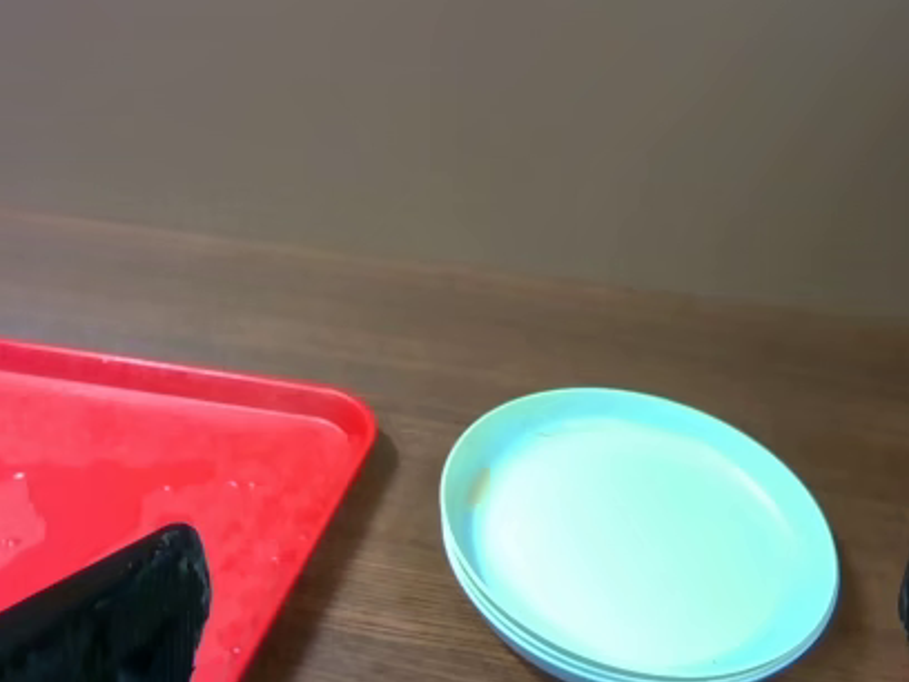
The gripper needs to line up with the tray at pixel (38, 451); what side-to-side move does that take? Round it.
11 inches left
